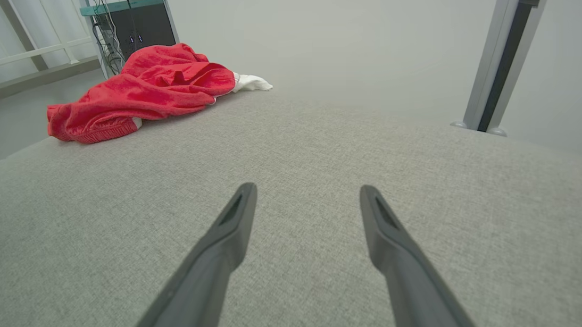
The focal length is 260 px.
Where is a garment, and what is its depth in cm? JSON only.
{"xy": [142, 93], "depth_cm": 33.9}
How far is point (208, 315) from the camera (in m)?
0.06
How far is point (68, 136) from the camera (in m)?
0.33
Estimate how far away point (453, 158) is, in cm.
25.3
